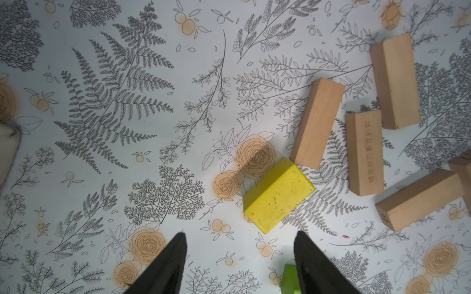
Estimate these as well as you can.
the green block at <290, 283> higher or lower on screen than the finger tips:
Lower.
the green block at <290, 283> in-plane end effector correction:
53 millimeters to the right, 106 millimeters down.
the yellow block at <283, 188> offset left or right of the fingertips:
39 millimeters to the right.
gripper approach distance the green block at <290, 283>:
29 millimeters.
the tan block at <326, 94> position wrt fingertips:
78 millimeters to the right, 60 millimeters up, 89 millimeters forward.
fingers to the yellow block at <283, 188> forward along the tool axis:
50 millimeters.
